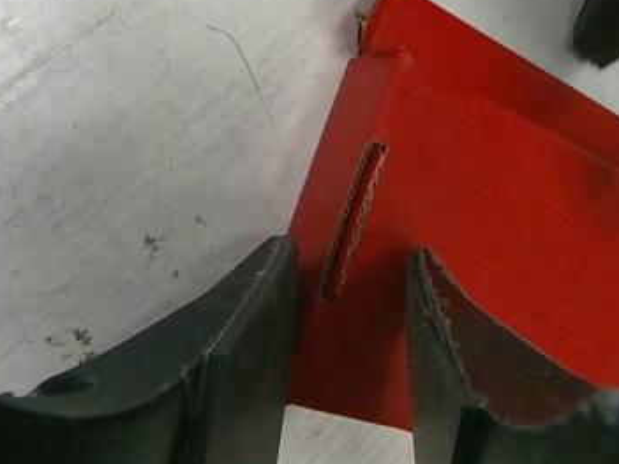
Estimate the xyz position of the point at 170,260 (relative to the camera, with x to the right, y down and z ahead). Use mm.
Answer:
(-30, 6, 157)

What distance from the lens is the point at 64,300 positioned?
14.8cm

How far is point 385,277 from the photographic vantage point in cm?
15.3

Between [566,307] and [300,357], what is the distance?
0.235 feet

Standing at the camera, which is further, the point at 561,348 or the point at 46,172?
the point at 561,348

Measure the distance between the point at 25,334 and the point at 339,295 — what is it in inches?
2.51

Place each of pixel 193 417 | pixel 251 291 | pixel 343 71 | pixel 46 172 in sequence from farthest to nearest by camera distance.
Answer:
pixel 343 71 → pixel 46 172 → pixel 251 291 → pixel 193 417

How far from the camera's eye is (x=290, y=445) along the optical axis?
0.17 metres

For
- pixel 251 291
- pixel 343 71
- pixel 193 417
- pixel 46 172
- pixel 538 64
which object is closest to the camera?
pixel 193 417

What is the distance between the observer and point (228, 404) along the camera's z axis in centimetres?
8.3

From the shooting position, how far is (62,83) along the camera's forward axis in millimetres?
144

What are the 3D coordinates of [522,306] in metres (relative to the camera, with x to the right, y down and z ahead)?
(0.052, 0.018, 0.168)

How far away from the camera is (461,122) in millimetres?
156

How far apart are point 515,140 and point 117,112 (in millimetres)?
91

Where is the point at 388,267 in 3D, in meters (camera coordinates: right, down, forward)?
(0.018, 0.008, 0.154)

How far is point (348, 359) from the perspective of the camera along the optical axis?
152 mm

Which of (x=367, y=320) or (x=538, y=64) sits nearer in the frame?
(x=367, y=320)

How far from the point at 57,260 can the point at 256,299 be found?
0.06 m

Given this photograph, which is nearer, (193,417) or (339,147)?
(193,417)

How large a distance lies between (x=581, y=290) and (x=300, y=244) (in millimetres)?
74

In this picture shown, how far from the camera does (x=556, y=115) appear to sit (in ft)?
0.64

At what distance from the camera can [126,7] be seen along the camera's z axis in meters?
0.15

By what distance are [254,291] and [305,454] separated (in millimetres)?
76
